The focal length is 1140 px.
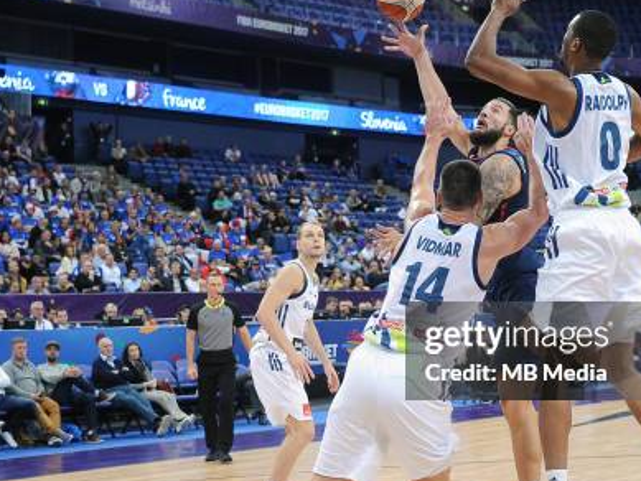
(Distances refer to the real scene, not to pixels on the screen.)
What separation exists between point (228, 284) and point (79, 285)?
3342 mm

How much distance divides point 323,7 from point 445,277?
29.0m

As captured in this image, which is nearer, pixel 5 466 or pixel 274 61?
pixel 5 466

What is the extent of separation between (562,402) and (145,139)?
26.2 metres

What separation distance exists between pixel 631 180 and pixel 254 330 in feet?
83.3

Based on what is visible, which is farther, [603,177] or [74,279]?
[74,279]

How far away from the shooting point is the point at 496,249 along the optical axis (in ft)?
15.7

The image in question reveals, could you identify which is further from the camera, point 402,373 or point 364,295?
point 364,295

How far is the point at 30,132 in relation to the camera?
76.0ft

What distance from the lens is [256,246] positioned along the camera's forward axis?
2247cm

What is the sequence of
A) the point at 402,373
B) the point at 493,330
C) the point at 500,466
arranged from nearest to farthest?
the point at 402,373 < the point at 493,330 < the point at 500,466

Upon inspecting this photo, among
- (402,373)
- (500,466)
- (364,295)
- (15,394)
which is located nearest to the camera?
(402,373)

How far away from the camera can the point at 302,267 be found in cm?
807

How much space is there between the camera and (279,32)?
99.1 ft

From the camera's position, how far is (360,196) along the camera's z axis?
29883 mm

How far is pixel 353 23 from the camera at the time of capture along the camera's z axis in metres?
32.7

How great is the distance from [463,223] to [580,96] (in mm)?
780

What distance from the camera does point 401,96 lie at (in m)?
37.3

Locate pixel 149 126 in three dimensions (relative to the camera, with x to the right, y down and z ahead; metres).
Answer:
(-4.64, -3.10, 30.75)

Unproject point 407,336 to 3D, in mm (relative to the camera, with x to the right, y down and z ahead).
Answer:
(360, 397, 4699)

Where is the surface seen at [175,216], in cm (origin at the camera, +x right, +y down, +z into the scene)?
(-296, -49, 2320)

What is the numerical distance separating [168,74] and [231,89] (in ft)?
6.59

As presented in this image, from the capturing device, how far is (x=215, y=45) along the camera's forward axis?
1264 inches
